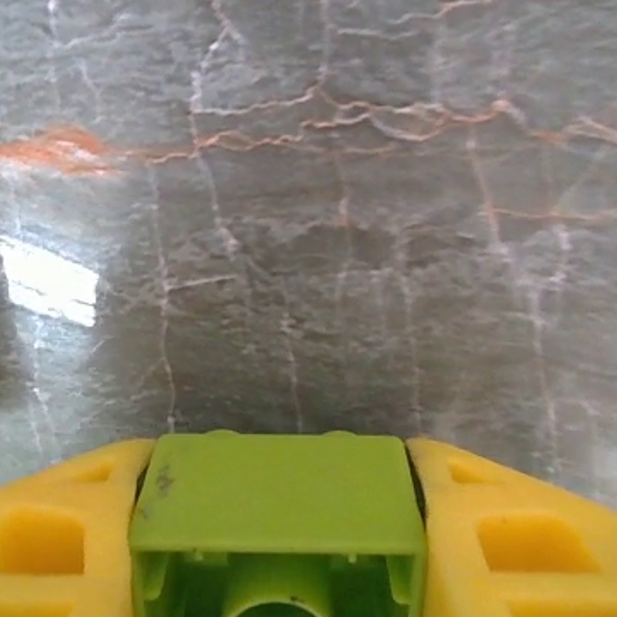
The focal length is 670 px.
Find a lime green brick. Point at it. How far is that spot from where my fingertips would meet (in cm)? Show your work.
Where the fingertips would meet: pixel (289, 476), depth: about 9.3 cm
Lime green brick: pixel (267, 537), depth: about 6.8 cm
Forward = object depth - fingertip depth = 6.8 - 9.3 = -2.5 cm
Right of the fingertips: about -0.2 cm
Down from the fingertips: about -0.3 cm
Total distance = sqrt(forward^2 + right^2 + down^2) = sqrt((-2.5)^2 + (-0.2)^2 + (-0.3)^2) = 2.5 cm
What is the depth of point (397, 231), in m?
0.09
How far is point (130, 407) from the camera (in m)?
0.10
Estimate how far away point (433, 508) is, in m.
0.07
